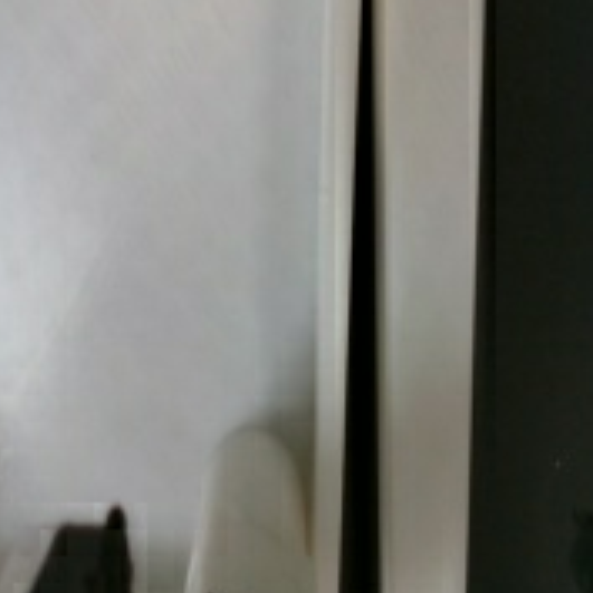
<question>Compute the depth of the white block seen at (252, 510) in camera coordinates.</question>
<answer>147 millimetres</answer>
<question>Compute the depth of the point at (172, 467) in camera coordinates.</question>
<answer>172 millimetres</answer>
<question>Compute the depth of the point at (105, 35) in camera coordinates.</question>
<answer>142 millimetres</answer>
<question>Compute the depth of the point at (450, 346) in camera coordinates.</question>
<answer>134 millimetres</answer>
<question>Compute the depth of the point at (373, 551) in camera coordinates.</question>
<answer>180 millimetres</answer>
